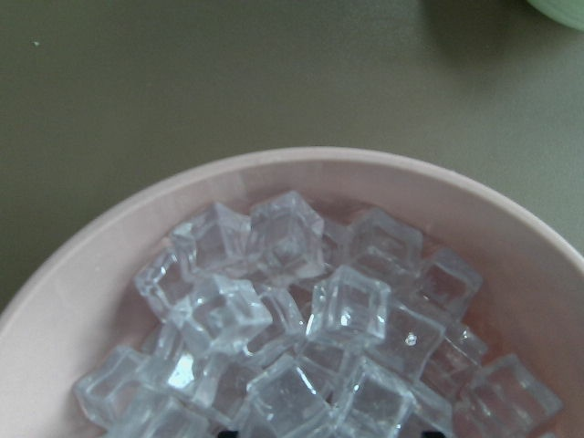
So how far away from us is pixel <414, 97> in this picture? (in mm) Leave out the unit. 211
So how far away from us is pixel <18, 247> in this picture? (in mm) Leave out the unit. 201
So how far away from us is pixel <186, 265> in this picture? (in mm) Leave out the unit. 145
